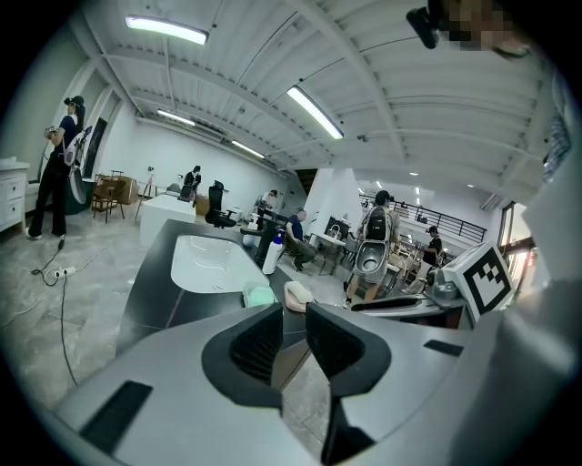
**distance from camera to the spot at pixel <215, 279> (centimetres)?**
54.4 cm

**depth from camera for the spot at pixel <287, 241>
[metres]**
2.597 m

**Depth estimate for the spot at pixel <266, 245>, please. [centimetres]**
58.9 cm

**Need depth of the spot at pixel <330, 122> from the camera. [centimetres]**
173.5 cm

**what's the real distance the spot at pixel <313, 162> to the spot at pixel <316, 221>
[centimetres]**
186.1 cm

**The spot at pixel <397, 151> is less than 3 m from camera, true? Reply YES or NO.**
YES

